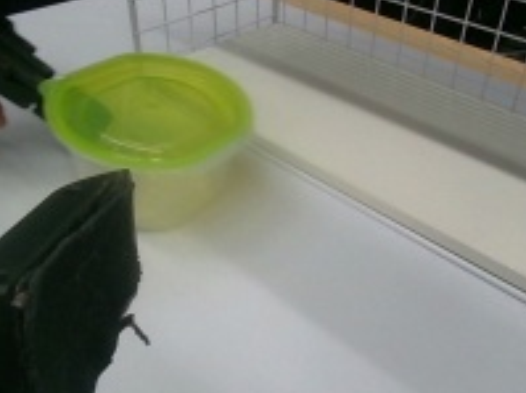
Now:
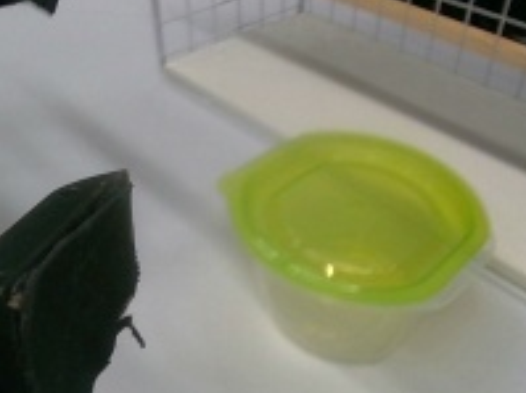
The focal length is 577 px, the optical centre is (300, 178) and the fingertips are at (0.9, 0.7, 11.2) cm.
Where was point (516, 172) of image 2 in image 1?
[483, 166]
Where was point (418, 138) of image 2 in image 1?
[389, 136]
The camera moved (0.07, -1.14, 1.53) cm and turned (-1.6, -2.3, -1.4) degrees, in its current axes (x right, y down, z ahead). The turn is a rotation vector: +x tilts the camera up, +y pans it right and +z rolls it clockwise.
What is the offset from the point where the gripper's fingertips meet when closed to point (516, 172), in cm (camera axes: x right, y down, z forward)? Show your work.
Same point in image 1: (483, 166)
Lens distortion: small
Corrected for the turn = (483, 166) rotated by (1.6, 2.3, 1.4) degrees = (509, 154)
Parallax in y = 154 − 172 = -18 px
Pixels from centre = 154 − 178 = -24 px
Depth = (focal length × move down − pixels from centre × move ahead) ÷ parallax = (577 × (-1.14) − (-24) × 1.53) ÷ (-18) = (-657.78 − (-36.72)) ÷ (-18) = -621.06 ÷ (-18) = 34.5 cm
Right of the camera = (x − centre x) × depth ÷ focal length = (516 − 300) × 34.5 ÷ 577 = 12.9 cm
Down from the camera = (y − centre y) × depth ÷ focal length = (172 − 178) × 34.5 ÷ 577 = -0.4 cm
From the fingertips = (right, down, depth) − fingertips = (12.9, -0.4, 34.5) − (0.9, 0.7, 11.2) = (12.0, -1.1, 23.3) cm
Between the fingers? no
